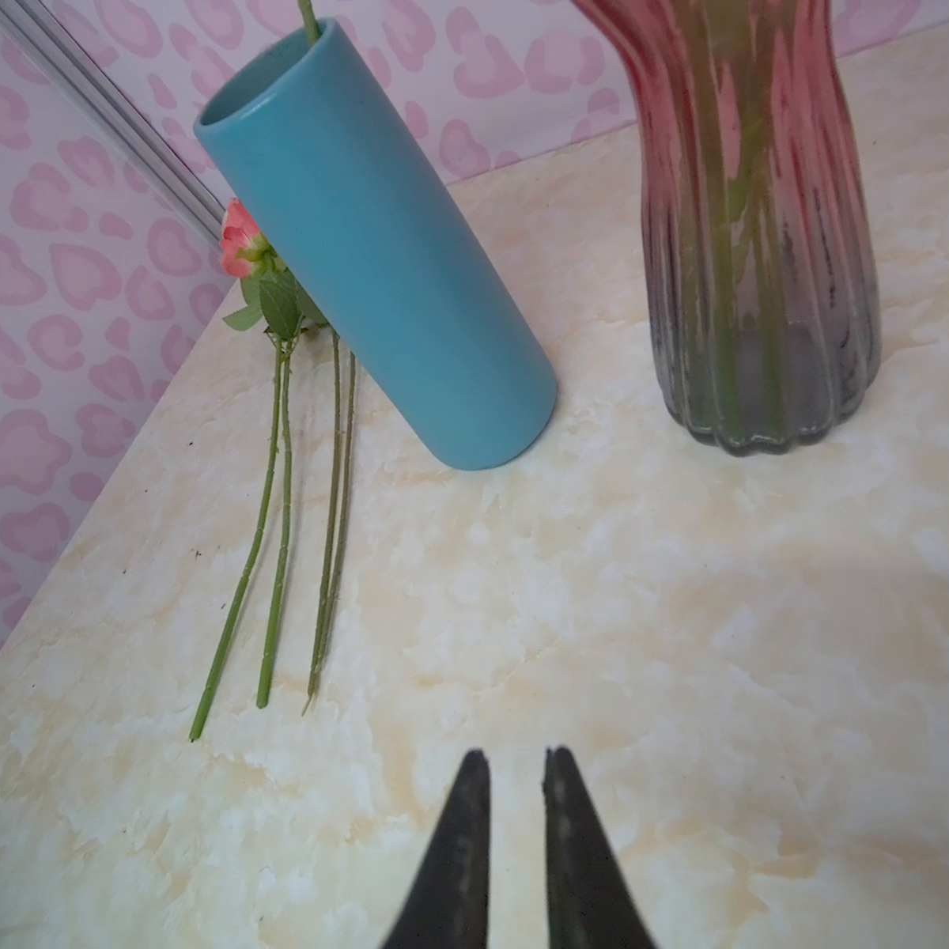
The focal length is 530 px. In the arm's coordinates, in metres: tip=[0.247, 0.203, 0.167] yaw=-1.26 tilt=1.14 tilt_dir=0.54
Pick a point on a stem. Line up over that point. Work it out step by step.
Stem: pixel (224, 644)
Going straight down, the gripper lands at: (685, 834)
Gap right in the picture ≈ -0.295 m
Gap up in the picture ≈ 0.117 m
Picture right, in the arm's axes = (cos(yaw), sin(yaw)) = (cos(-1.26), sin(-1.26)) = (0.306, -0.952)
Picture up, in the arm's axes = (-sin(yaw), cos(yaw)) = (0.952, 0.306)
Move = gap right · picture right + gap up · picture up = -0.295 · (0.306, -0.952) + 0.117 · (0.952, 0.306) = (0.021, 0.317) m
Goal = tip + move = (0.247, 0.203) + (0.021, 0.317) = (0.268, 0.520) m
Distance to move = √(0.021² + 0.317²) = 0.318 m
Lined up to begin with (within 0.02 m)? 0.318 ≥ 0.02, so no
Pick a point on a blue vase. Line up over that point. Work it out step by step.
Blue vase: pixel (308, 143)
Going straight down, the gripper lands at: (685, 834)
Gap right in the picture ≈ -0.062 m
Gap up in the picture ≈ 0.202 m
Picture right, in the arm's axes = (cos(yaw), sin(yaw)) = (cos(-1.26), sin(-1.26)) = (0.306, -0.952)
Picture up, in the arm's axes = (-sin(yaw), cos(yaw)) = (0.952, 0.306)
Move = gap right · picture right + gap up · picture up = -0.062 · (0.306, -0.952) + 0.202 · (0.952, 0.306) = (0.173, 0.121) m
Goal = tip + move = (0.247, 0.203) + (0.173, 0.121) = (0.420, 0.324) m
Distance to move = √(0.173² + 0.121²) = 0.211 m
Lined up to begin with (within 0.02 m)? 0.211 ≥ 0.02, so no
